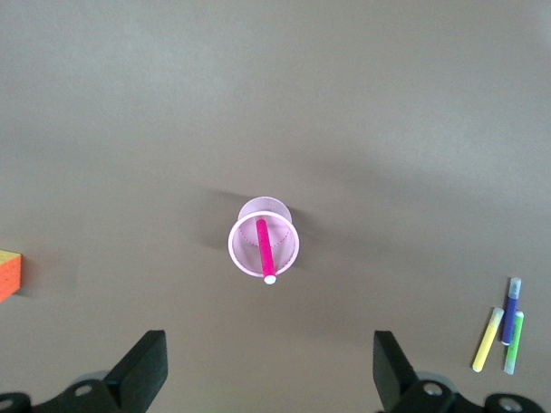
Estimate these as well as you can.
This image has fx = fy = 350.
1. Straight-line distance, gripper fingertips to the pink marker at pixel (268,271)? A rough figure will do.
28 centimetres
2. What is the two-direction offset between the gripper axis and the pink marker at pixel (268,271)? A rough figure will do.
2 centimetres to the left, 3 centimetres down
